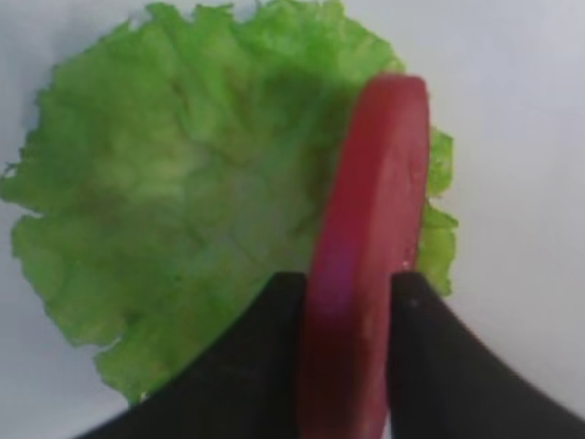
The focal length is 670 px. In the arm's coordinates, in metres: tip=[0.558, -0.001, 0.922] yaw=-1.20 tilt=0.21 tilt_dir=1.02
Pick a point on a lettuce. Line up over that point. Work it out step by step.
Lettuce: pixel (203, 193)
Where the gripper would land: (349, 371)
Gap right in the picture ≈ -0.050 m
Gap up in the picture ≈ 0.016 m
Picture right, in the arm's axes = (cos(yaw), sin(yaw)) = (cos(-1.20), sin(-1.20)) = (0.362, -0.932)
Picture up, in the arm's axes = (-sin(yaw), cos(yaw)) = (0.932, 0.362)
Move = gap right × picture right + gap up × picture up = -0.050 × (0.362, -0.932) + 0.016 × (0.932, 0.362) = (-0.003, 0.052) m
Goal = tip + move = (0.558, -0.001) + (-0.003, 0.052) = (0.555, 0.051) m
Distance to move = √((-0.003)² + 0.052²) = 0.052 m
Lined up before the move (within 0.02 m)? 0.052 ≥ 0.02, so no
